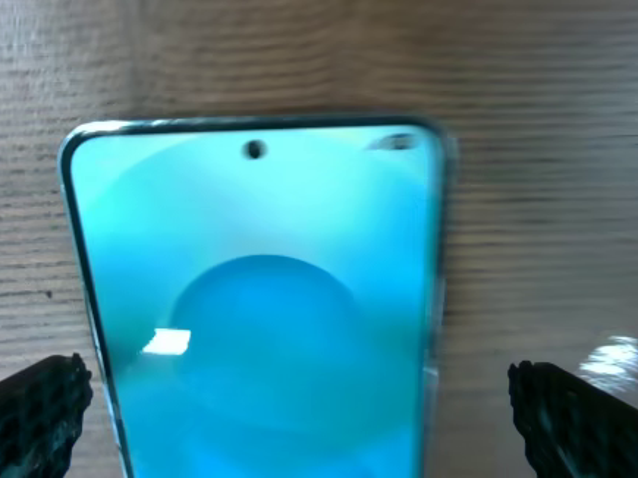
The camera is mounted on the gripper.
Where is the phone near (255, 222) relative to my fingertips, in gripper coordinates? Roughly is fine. 0.01 metres to the left; 0.03 metres up; 0.01 metres forward
